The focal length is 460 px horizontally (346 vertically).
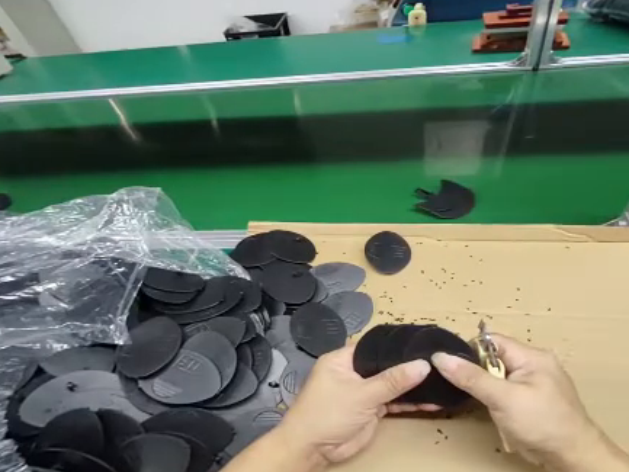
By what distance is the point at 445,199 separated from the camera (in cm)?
57.0

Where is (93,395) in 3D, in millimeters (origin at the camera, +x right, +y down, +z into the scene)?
(-176, 169, 374)

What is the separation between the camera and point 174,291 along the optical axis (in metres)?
0.456

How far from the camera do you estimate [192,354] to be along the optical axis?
1.254ft

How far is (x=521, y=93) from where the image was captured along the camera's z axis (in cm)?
95.9

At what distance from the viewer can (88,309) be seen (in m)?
0.402

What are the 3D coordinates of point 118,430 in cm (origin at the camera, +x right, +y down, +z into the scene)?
(-14.5, 19.2, 34.7)

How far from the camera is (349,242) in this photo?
1.730ft

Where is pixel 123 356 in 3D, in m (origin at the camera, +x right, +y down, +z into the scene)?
(-0.158, 0.134, 0.389)

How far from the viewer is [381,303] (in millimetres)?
457

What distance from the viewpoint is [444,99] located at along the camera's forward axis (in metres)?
1.635

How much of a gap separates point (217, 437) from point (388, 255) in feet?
0.903

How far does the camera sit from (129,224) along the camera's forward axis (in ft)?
1.343
